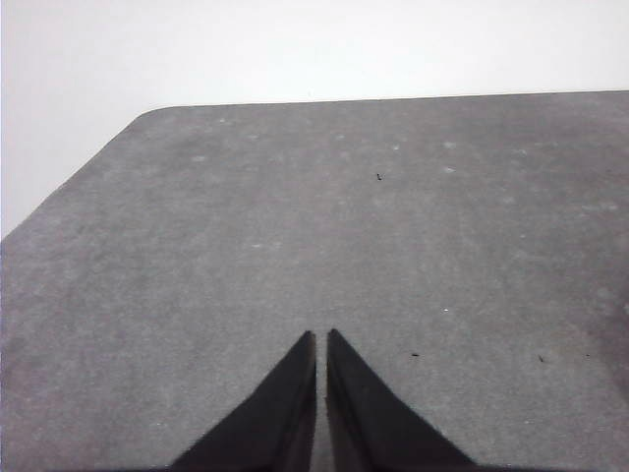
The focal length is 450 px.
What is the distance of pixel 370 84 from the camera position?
0.703 m

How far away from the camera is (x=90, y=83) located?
2.275ft

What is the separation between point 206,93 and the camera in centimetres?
71.0

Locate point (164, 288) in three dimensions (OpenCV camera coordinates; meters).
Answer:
(-0.119, 0.039, 0.337)

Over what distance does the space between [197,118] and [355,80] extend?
0.251 m

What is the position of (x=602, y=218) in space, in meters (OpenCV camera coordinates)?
(0.246, -0.016, 0.394)

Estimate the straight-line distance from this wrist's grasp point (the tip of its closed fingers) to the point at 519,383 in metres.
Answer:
0.178

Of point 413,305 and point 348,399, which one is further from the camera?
point 413,305

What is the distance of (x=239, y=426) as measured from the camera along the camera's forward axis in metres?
0.077

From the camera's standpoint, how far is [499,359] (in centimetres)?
26.8

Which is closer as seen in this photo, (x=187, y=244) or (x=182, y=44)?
(x=187, y=244)

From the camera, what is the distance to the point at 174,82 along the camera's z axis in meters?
0.699

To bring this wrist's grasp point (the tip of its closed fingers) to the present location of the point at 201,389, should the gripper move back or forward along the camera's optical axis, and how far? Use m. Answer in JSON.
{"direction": "forward", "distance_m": 0.135}

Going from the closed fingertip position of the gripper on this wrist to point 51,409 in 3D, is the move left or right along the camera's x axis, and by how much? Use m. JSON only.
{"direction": "left", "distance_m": 0.153}

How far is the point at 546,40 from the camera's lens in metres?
0.671

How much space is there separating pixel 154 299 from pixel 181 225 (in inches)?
4.04

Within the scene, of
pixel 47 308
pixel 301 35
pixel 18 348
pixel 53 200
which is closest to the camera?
pixel 18 348

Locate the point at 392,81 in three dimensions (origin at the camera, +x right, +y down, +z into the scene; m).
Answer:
(0.111, -0.244, 0.701)

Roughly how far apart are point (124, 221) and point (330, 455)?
0.302 m

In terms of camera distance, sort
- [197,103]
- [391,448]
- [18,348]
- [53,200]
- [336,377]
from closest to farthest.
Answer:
[391,448] < [336,377] < [18,348] < [53,200] < [197,103]

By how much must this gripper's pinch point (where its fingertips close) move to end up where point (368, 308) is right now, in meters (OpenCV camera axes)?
(0.031, 0.020, 0.186)

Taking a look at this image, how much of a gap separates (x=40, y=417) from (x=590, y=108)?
72.0 cm

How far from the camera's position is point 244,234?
1.297 ft

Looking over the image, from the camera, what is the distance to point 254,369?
0.269m

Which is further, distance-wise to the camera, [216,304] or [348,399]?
[216,304]

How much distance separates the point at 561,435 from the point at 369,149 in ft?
1.266

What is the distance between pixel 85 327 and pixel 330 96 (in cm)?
52.9
